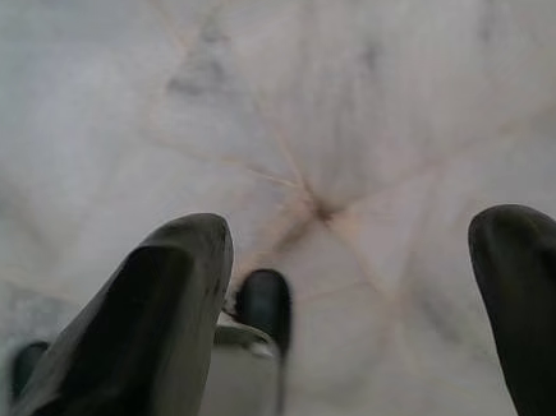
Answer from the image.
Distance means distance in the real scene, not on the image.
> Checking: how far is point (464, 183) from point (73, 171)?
They're about 48.1 centimetres apart.
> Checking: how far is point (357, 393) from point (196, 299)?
They're about 59.1 centimetres apart.
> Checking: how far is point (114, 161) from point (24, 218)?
They're about 13.1 centimetres apart.
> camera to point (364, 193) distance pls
62.4 centimetres from the camera.
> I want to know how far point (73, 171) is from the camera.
I'd say 65.7 centimetres.
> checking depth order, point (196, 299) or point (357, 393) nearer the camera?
Point (196, 299).
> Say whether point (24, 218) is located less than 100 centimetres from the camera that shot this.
Yes
